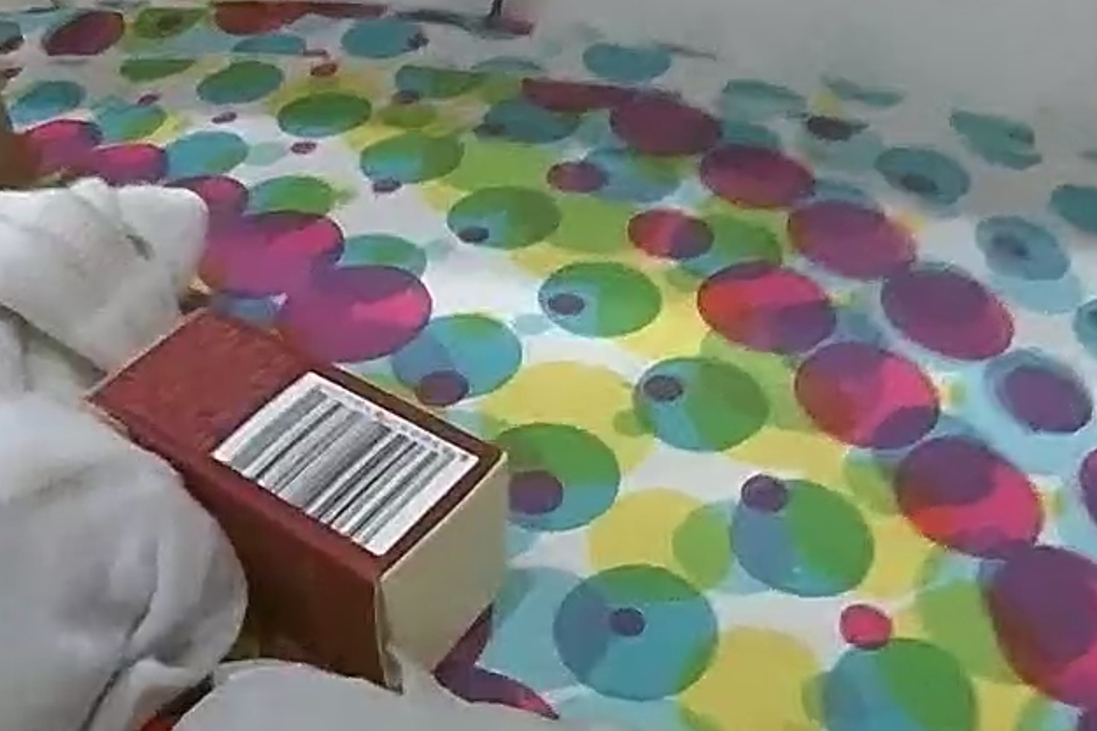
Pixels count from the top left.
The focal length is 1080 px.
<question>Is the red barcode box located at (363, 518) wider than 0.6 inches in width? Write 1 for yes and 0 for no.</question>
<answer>1</answer>
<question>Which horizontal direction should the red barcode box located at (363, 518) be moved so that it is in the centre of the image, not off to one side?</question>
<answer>Right.</answer>
